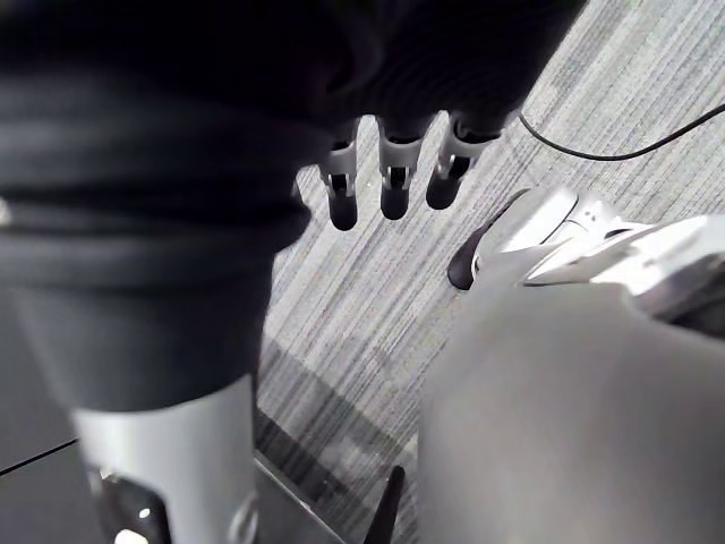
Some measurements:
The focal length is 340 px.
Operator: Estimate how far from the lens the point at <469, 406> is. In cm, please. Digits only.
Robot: 14.5
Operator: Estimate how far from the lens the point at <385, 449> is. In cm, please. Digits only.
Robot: 64.9
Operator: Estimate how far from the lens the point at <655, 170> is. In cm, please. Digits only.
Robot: 48.8
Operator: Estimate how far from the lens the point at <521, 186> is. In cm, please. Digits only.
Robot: 54.5
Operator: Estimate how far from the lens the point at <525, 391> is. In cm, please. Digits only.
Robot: 12.9
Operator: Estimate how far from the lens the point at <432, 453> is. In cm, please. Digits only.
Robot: 14.7
